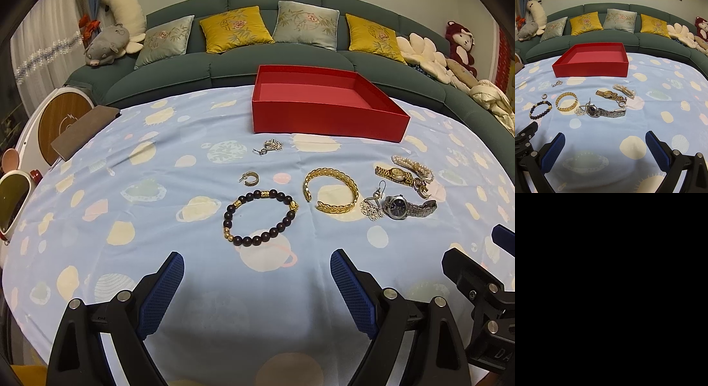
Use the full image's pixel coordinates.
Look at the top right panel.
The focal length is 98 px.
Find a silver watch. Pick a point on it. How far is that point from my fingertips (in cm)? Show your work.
Where the fingertips would meet: pixel (605, 130), depth ~ 12.9 cm
Silver watch: pixel (604, 111), depth ~ 19.9 cm
Ahead = object depth - fingertip depth = 19.9 - 12.9 = 7.0 cm
Right of the fingertips ~ -0.1 cm
Down from the fingertips ~ -2.0 cm
Total distance = sqrt(ahead**2 + right**2 + down**2) = sqrt(7.0**2 + (-0.1)**2 + (-2.0)**2) = 7.3 cm
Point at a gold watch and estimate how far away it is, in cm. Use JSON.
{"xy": [606, 94], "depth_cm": 23.0}
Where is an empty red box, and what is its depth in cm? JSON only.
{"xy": [591, 65], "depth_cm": 26.3}
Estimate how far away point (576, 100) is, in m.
0.230
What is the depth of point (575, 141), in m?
0.163
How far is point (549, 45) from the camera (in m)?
0.858
